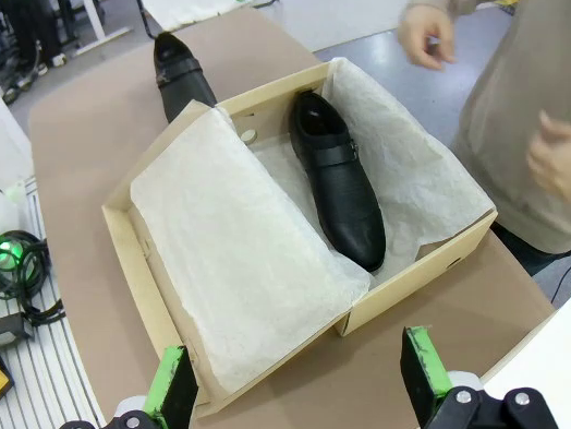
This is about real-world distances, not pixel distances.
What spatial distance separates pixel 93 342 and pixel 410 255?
0.454 m

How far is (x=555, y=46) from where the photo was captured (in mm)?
369

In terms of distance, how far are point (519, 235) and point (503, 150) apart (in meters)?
0.147

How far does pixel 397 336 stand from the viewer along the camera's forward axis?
1.458 feet

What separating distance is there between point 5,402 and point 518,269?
0.888 metres

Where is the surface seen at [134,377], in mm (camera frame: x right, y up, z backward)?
(-199, -209, -465)

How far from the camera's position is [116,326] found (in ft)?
1.683

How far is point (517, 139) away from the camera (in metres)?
0.478

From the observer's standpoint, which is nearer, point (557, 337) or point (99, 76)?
point (557, 337)

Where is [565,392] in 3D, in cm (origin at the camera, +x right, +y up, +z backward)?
(26.5, -16.3, -28.2)

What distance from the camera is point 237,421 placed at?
41.8 centimetres

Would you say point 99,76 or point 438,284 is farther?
point 99,76

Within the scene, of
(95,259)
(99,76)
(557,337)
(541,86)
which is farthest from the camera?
(99,76)

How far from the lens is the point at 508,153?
1.648 feet

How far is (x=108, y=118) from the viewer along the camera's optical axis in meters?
0.811

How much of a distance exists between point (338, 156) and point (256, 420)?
34.2cm

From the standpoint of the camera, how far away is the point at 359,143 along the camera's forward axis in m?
0.544
